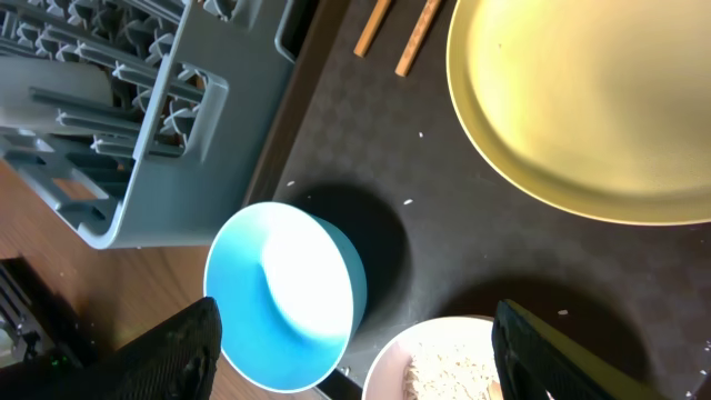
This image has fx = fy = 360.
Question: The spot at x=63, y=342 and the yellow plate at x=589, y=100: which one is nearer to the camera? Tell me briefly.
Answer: the yellow plate at x=589, y=100

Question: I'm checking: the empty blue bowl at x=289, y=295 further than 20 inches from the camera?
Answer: No

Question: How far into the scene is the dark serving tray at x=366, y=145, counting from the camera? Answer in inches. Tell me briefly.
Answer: Close to 9.9 inches.

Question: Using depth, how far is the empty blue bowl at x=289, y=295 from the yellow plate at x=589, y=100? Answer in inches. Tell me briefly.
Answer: Estimated: 9.1 inches.

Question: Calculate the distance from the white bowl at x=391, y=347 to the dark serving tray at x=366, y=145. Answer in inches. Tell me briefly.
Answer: Best guess: 5.2 inches.

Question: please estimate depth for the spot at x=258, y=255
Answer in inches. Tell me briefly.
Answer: Depth: 11.0 inches.

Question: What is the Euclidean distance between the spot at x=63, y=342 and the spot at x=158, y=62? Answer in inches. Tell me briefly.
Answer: It's about 12.8 inches.

